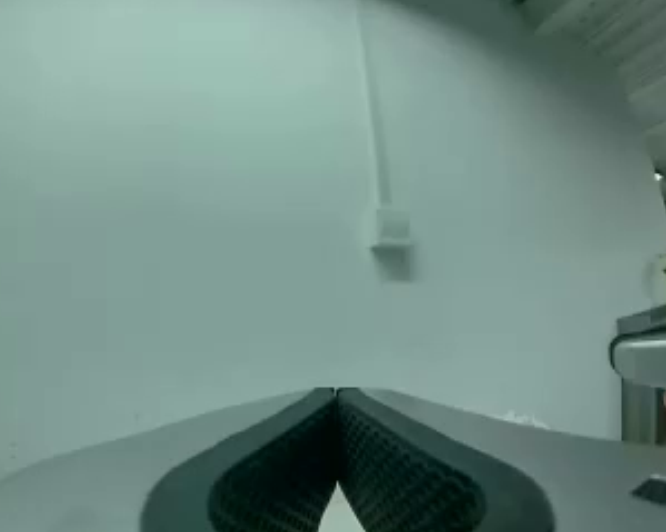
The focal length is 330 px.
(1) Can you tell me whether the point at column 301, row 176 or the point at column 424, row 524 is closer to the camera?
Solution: The point at column 424, row 524.
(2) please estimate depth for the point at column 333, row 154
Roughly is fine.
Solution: About 30 inches.
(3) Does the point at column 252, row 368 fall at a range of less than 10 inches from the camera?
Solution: No.
